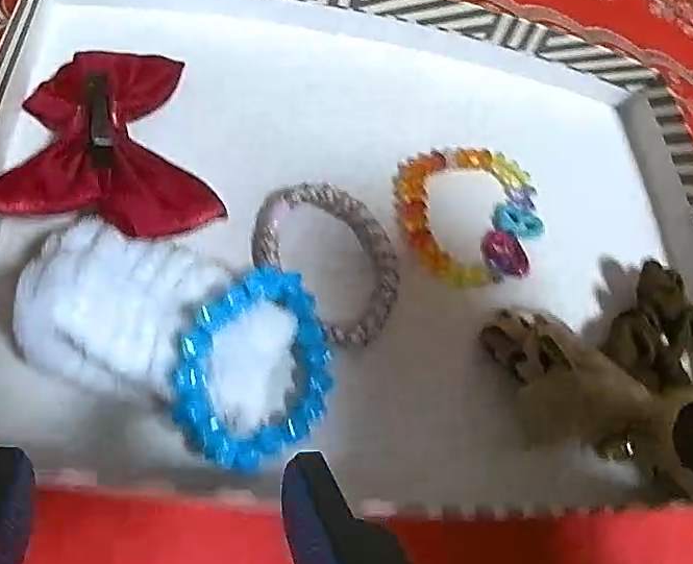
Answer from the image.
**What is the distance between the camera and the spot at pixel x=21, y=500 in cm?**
About 9.5 centimetres from the camera.

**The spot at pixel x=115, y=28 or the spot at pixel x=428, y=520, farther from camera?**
The spot at pixel x=115, y=28 is farther.

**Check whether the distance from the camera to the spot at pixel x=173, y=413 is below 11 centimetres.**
Nope.

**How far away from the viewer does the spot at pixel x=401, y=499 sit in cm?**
I'd say 20.6 centimetres.

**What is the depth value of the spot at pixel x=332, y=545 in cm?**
Approximately 9.2 centimetres.

